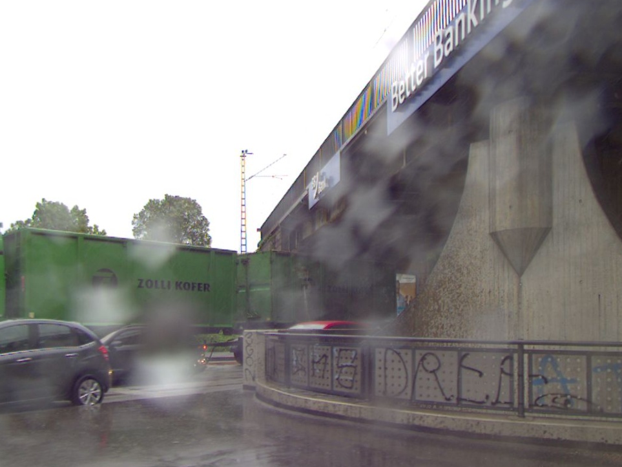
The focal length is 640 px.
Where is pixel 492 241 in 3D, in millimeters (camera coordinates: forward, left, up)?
(11165, -3039, -155)

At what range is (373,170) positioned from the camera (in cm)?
2020

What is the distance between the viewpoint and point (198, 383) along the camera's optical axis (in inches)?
534

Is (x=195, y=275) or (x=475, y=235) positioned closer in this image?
(x=475, y=235)

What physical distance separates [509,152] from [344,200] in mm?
12542

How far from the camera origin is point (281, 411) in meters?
8.78

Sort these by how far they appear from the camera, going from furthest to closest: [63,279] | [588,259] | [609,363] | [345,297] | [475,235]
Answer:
[345,297] > [63,279] > [475,235] > [588,259] > [609,363]

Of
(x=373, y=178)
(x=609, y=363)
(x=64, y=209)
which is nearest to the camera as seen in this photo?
(x=609, y=363)

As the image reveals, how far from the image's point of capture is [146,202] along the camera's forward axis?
7306 cm

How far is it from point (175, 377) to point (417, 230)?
21.0 meters

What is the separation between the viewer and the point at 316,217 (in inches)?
1128

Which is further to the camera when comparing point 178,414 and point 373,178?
point 373,178

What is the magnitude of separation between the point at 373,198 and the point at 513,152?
14.4m

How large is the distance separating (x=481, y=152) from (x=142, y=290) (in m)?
10.6

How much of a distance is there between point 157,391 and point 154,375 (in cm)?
361

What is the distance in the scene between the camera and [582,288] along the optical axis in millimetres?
10043

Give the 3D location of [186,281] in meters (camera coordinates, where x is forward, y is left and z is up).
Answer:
(19.25, 3.84, -1.42)

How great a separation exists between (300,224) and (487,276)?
71.6ft

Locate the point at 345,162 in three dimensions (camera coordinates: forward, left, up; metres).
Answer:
(20.02, -0.99, 2.07)

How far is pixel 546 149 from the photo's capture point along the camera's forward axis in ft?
34.9

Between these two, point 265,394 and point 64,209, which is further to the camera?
point 64,209

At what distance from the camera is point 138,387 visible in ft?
41.1

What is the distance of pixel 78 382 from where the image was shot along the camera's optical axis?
10.1 m
